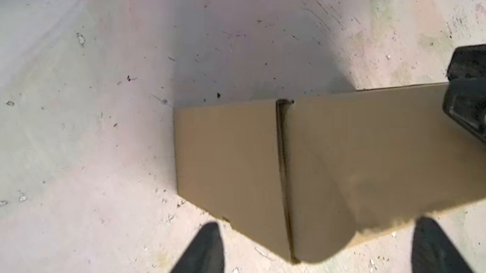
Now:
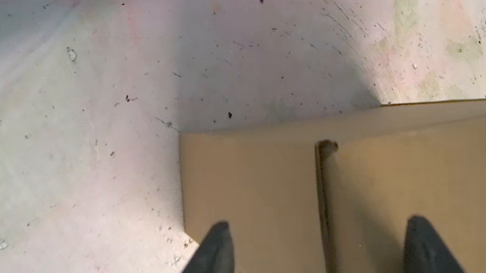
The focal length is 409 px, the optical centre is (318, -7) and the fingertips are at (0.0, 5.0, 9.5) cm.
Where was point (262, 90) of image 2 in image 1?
[248, 74]
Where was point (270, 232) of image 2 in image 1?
[242, 180]
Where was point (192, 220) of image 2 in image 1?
[183, 184]
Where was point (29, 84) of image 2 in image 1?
[45, 63]
